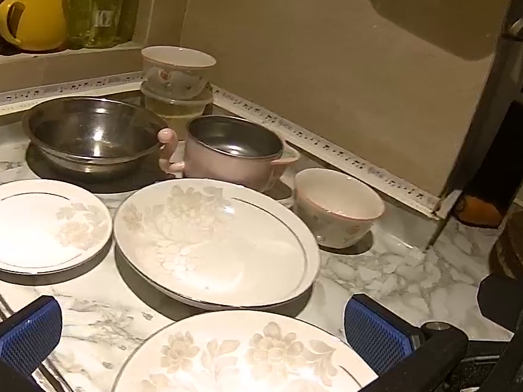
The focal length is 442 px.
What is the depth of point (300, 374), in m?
0.315
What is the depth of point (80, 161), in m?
0.489
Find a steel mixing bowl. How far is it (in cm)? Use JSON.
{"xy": [96, 138], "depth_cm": 59.1}
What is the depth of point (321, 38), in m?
0.559
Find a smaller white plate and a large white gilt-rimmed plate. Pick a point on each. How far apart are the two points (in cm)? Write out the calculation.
Smaller white plate: at (34, 225), depth: about 43.1 cm
Large white gilt-rimmed plate: at (215, 244), depth: about 46.4 cm
Gap in the image plane: about 18.6 cm
Depth gap = 46.4 - 43.1 = 3.3 cm
Straight-line distance = sqrt(gap in the image plane^2 + depth gap^2) = sqrt(18.6^2 + 3.3^2) = 18.9 cm
